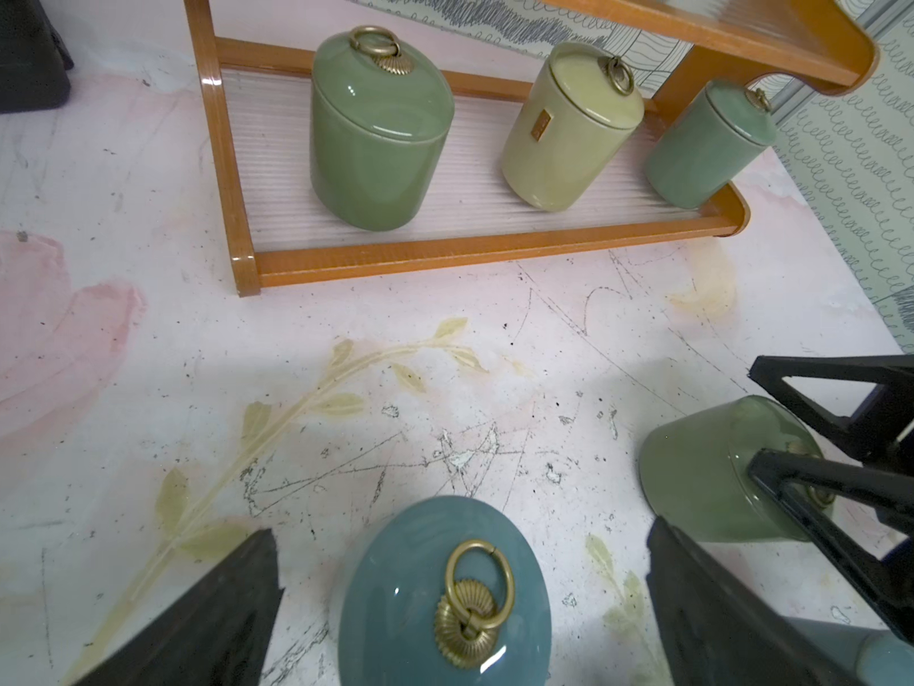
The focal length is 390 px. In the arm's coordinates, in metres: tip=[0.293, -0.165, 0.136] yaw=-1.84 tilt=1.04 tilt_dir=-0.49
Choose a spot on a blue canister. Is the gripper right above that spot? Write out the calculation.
Blue canister: pixel (441, 601)
Where the gripper would land: (426, 556)
Error right in the picture ≈ 0.004 m
Error up in the picture ≈ -0.011 m
Picture right, in the arm's axes = (cos(yaw), sin(yaw)) = (cos(-1.84), sin(-1.84)) = (-0.266, -0.964)
Picture up, in the arm's axes = (-sin(yaw), cos(yaw)) = (0.964, -0.266)
Move = error right × picture right + error up × picture up = 0.004 × (-0.266, -0.964) + (-0.011) × (0.964, -0.266) = (-0.012, -0.001) m
New position = tip + move = (0.293, -0.165) + (-0.012, -0.001) = (0.281, -0.166) m
Distance to move = √((-0.012)² + (-0.001)²) = 0.012 m
Lined up (within 0.02 m)? 0.012 < 0.02, so yes
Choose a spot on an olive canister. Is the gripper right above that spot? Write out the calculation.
Olive canister: pixel (380, 101)
Where the gripper would land: (426, 556)
Error right in the picture ≈ -0.038 m
Error up in the picture ≈ 0.182 m
Picture right, in the arm's axes = (cos(yaw), sin(yaw)) = (cos(-1.84), sin(-1.84)) = (-0.266, -0.964)
Picture up, in the arm's axes = (-sin(yaw), cos(yaw)) = (0.964, -0.266)
Move = error right × picture right + error up × picture up = -0.038 × (-0.266, -0.964) + 0.182 × (0.964, -0.266) = (0.186, -0.012) m
New position = tip + move = (0.293, -0.165) + (0.186, -0.012) = (0.479, -0.177) m
Distance to move = √(0.186² + (-0.012)²) = 0.186 m
Lined up (within 0.02 m)? 0.186 ≥ 0.02, so no
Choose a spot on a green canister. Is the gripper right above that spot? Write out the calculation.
Green canister: pixel (722, 130)
Where the gripper would land: (426, 556)
Error right in the picture ≈ 0.250 m
Error up in the picture ≈ 0.311 m
Picture right, in the arm's axes = (cos(yaw), sin(yaw)) = (cos(-1.84), sin(-1.84)) = (-0.266, -0.964)
Picture up, in the arm's axes = (-sin(yaw), cos(yaw)) = (0.964, -0.266)
Move = error right × picture right + error up × picture up = 0.250 × (-0.266, -0.964) + 0.311 × (0.964, -0.266) = (0.233, -0.324) m
New position = tip + move = (0.293, -0.165) + (0.233, -0.324) = (0.526, -0.489) m
Distance to move = √(0.233² + (-0.324)²) = 0.399 m
Lined up (within 0.02 m)? 0.399 ≥ 0.02, so no
